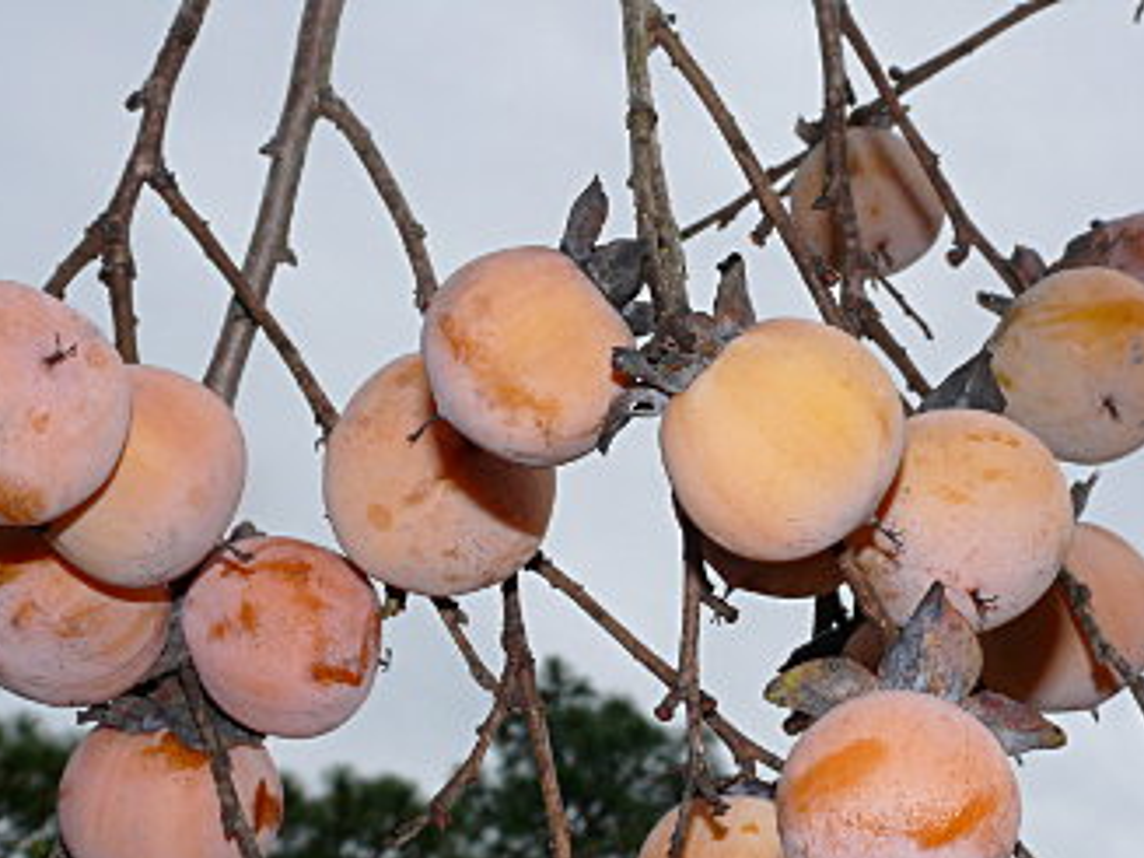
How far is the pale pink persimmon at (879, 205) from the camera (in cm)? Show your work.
Edge pixels: (788, 207), (944, 208)
Actual span ≈ 4.1 cm
Apparent span = sqrt((944 - 788)^2 + (208 - 207)^2) = 156 px
Focal length ≈ 1940 px
Distance = focal length * actual span / apparent span = 1940 * 4.1 / 156 = 51.0 cm
